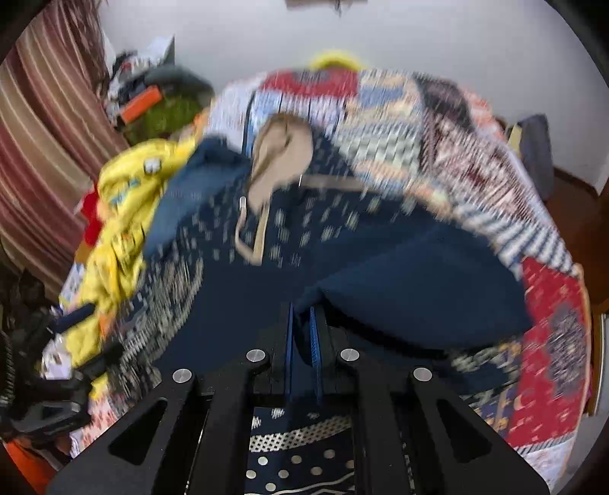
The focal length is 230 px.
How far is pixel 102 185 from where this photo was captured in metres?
0.397

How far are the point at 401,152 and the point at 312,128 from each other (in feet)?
0.473

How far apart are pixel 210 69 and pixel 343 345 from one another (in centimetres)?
169.4

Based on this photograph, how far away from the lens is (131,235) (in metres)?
0.371

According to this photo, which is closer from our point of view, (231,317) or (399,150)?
(231,317)

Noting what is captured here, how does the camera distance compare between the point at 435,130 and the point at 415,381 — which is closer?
the point at 415,381

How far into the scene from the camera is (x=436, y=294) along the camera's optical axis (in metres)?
0.125

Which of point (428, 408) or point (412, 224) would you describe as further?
point (412, 224)

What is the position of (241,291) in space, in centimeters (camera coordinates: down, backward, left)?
(3.7, -21.1, 5.1)

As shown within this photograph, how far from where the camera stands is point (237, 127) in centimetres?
43.7

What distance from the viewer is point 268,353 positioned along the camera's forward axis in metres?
0.080

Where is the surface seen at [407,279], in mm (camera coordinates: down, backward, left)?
(17, -132, -67)

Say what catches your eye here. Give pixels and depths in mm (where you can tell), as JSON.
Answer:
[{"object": "striped curtain", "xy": [45, 113]}, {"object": "plain navy sleeve", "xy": [399, 289], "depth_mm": 129}]

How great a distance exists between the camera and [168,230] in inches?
13.84

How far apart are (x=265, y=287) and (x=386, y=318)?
109mm

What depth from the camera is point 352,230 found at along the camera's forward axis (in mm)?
180

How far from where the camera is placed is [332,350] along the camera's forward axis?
84 millimetres

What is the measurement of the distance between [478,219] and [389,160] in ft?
0.512
